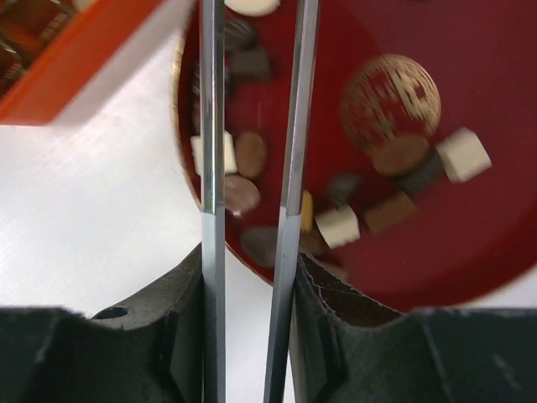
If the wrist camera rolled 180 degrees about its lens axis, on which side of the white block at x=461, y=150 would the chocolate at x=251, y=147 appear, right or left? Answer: right
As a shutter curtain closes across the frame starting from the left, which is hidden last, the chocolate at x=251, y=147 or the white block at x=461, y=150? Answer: the white block
